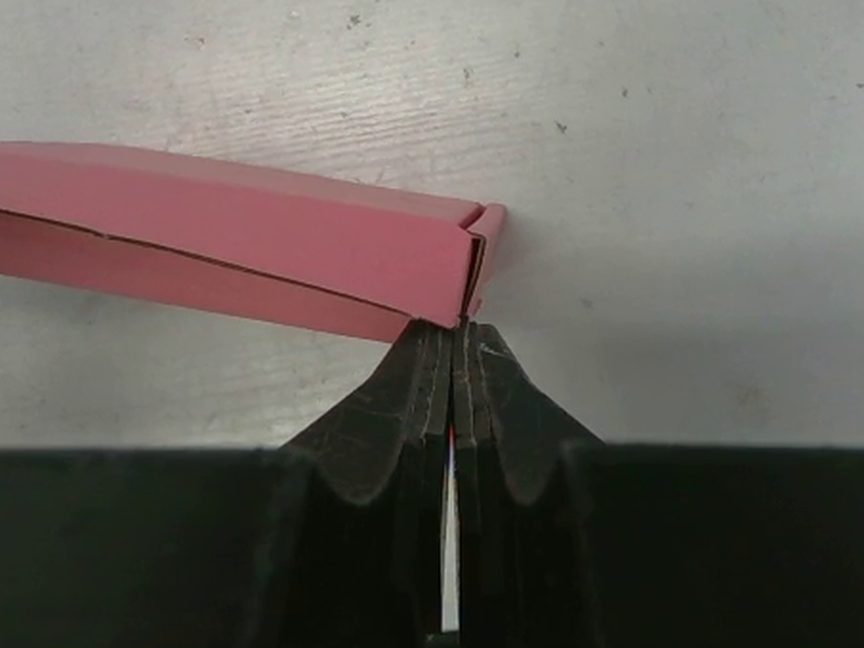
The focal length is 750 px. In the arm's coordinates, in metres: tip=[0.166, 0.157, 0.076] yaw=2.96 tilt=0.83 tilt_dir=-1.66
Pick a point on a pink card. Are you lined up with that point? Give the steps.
Pink card: at (283, 246)
Spot straight below the gripper: (441, 309)
Gap right in the image ~ -0.029 m
Gap up in the image ~ 0.013 m
Image right, in the arm's axes = (cos(yaw), sin(yaw)) = (cos(2.96), sin(2.96)) = (-0.984, 0.181)
Image up, in the arm's axes = (-sin(yaw), cos(yaw)) = (-0.181, -0.984)
Move = gap right * image right + gap up * image up = -0.029 * (-0.984, 0.181) + 0.013 * (-0.181, -0.984) = (0.026, -0.018) m
New position = tip + move = (0.166, 0.157) + (0.026, -0.018) = (0.192, 0.139) m
Distance to move = sqrt(0.026**2 + (-0.018)**2) = 0.032 m
Lined up (within 0.02 m)? 0.032 >= 0.02, so no
